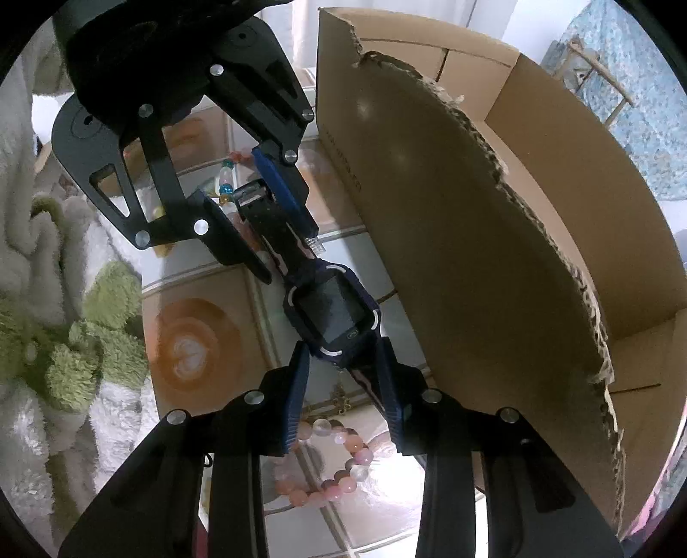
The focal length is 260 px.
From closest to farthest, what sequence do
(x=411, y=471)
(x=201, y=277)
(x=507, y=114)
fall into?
(x=411, y=471) → (x=201, y=277) → (x=507, y=114)

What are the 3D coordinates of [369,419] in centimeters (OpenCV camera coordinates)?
(1.9, 9.1, 16.0)

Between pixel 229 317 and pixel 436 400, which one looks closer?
pixel 436 400

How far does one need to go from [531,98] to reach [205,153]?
1.220ft

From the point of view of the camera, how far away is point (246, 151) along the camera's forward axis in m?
0.24

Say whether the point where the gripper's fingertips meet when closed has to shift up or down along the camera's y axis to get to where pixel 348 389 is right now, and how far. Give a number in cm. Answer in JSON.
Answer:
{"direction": "down", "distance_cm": 3.4}

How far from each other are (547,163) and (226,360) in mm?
362

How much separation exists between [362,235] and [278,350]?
4.34 inches

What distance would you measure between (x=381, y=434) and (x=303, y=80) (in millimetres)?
432

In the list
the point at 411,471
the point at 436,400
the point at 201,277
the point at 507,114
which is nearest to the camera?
the point at 436,400

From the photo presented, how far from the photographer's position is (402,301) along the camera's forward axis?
0.18m

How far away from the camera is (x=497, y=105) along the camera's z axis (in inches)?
9.02

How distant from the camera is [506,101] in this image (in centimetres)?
21.4

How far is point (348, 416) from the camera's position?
160 mm

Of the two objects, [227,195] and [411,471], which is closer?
[411,471]

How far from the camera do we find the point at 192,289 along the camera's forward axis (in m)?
0.18

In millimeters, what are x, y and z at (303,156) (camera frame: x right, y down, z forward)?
(-38, -127, 240)

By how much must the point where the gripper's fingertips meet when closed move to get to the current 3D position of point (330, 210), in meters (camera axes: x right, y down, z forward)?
(-0.010, -0.099, 0.088)

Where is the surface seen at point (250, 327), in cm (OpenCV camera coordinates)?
(-6.4, 3.1, 17.8)

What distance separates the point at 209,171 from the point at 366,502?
314 mm

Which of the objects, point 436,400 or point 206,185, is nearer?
point 436,400

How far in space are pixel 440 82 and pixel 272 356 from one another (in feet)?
1.00

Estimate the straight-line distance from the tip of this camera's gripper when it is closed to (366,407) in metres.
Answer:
0.06

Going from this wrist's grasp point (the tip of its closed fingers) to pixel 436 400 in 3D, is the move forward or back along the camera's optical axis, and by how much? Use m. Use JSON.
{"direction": "back", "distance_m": 0.054}

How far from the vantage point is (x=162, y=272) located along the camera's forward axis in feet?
0.61

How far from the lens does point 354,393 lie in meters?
0.17

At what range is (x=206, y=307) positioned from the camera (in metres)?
0.18
